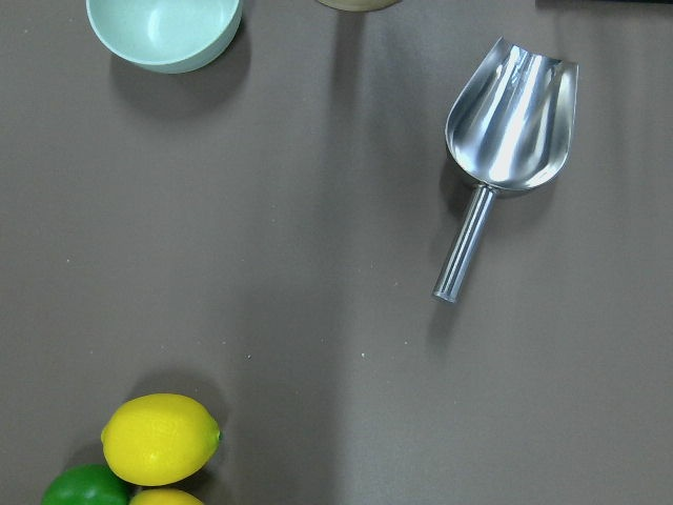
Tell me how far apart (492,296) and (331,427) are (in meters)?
0.17

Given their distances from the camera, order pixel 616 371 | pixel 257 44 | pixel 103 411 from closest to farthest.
pixel 616 371 → pixel 103 411 → pixel 257 44

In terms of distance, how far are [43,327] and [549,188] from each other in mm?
464

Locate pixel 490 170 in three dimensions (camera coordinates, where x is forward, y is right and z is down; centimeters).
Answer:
(39.4, 12.4, -6.5)

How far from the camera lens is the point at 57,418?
1.401 feet

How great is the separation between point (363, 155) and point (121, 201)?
0.23 m

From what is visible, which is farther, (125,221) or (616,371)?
(125,221)

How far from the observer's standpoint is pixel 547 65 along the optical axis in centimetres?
41.7

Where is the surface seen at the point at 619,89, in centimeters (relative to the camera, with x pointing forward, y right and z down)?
(42.1, 24.5, -14.0)

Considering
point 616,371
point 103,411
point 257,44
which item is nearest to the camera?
point 616,371

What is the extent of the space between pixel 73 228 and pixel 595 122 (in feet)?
1.56

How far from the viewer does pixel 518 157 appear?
39.8 centimetres

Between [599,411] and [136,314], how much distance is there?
40.0 cm

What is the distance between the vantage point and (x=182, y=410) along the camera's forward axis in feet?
1.23

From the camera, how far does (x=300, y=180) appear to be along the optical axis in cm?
43.6

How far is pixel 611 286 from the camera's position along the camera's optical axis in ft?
1.32

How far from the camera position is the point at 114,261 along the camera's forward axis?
0.44m

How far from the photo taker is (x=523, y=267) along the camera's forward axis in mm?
410

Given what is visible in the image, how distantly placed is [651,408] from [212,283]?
37.8 centimetres

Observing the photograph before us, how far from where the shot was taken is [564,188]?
1.362ft

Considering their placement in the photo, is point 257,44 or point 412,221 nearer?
point 412,221

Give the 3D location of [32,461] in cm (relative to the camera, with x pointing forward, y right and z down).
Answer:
(42.4, -26.8, 18.4)

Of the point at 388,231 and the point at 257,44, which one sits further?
the point at 257,44
